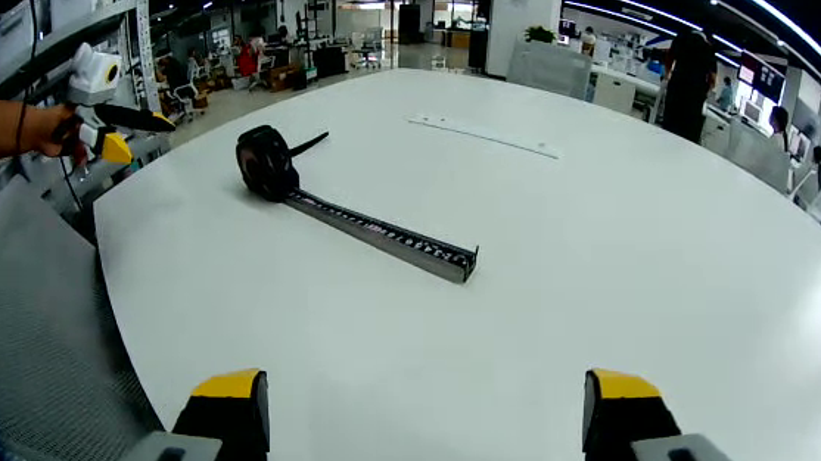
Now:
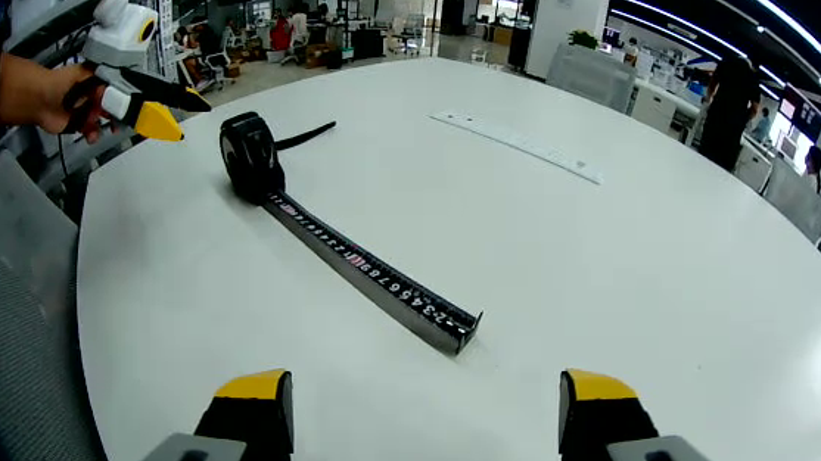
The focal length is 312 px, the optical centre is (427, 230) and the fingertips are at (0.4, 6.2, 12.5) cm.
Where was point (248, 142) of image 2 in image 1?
[269, 148]
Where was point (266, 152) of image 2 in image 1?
[283, 156]
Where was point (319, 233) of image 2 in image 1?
[340, 215]
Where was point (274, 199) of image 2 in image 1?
[293, 195]
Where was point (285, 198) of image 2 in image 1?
[302, 193]
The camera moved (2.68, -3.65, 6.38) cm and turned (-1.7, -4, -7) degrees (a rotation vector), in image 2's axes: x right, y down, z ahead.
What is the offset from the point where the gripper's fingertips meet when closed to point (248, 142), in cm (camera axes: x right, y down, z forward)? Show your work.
Same point in image 1: (269, 148)
Lens distortion: too large to triangulate
Estimated depth ≈ 25.6 cm
Right of the camera ≈ -17.2 cm
Down from the camera ≈ -8.5 cm
From the fingertips = (right, down, depth) - fingertips = (-17.2, -8.5, 25.6) - (0.4, 6.2, 12.5) = (-17.6, -14.7, 13.1) cm
Between the fingers? no
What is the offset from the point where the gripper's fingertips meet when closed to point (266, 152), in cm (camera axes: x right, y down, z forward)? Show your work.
Same point in image 1: (283, 156)
Lens distortion: too large to triangulate
Estimated depth ≈ 27.1 cm
Right of the camera ≈ -15.9 cm
Down from the camera ≈ -7.7 cm
From the fingertips = (right, down, depth) - fingertips = (-15.9, -7.7, 27.1) - (0.4, 6.2, 12.5) = (-16.3, -13.9, 14.6) cm
Between the fingers? no
